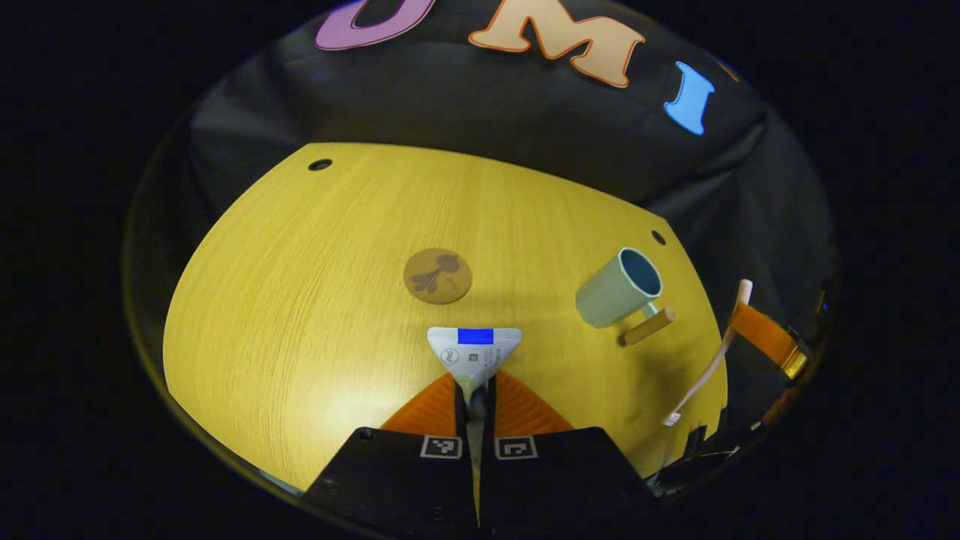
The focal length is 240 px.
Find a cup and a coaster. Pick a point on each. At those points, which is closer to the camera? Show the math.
Cup: at (621, 289), depth ≈ 21.8 cm
Coaster: at (438, 278), depth ≈ 26.7 cm
Compare the depths: 21.8 < 26.7
Closer: cup
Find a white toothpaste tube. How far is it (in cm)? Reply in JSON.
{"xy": [471, 349], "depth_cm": 12.4}
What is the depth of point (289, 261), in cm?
23.0
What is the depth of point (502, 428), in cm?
8.1
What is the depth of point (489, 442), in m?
0.07
